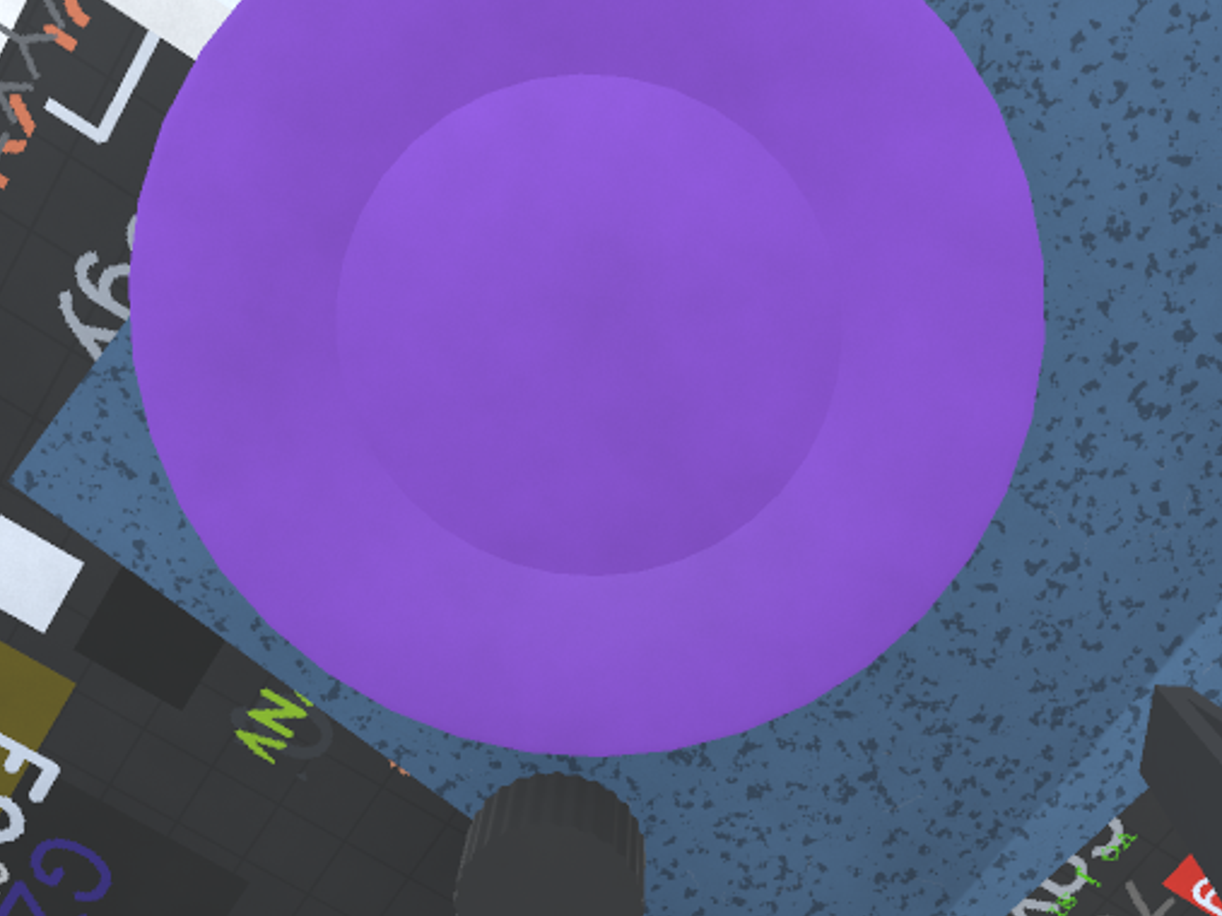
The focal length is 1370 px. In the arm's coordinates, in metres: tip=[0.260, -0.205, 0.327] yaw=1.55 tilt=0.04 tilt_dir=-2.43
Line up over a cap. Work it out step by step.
Cap: pixel (553, 881)
Spot straight below the gripper: (614, 249)
Gap right in the picture ≈ -0.013 m
Gap up in the picture ≈ -0.188 m
Picture right, in the arm's axes = (cos(yaw), sin(yaw)) = (cos(1.55), sin(1.55)) = (0.021, 1.000)
Picture up, in the arm's axes = (-sin(yaw), cos(yaw)) = (-1.000, 0.021)
Move = gap right * picture right + gap up * picture up = -0.013 * (0.021, 1.000) + (-0.188) * (-1.000, 0.021) = (0.188, -0.017) m
Goal = tip + move = (0.260, -0.205) + (0.188, -0.017) = (0.448, -0.222) m
Length of the move = sqrt(0.188^2 + (-0.017)^2) = 0.189 m
Lined up to begin with (within 0.02 m)? 0.189 >= 0.02, so no
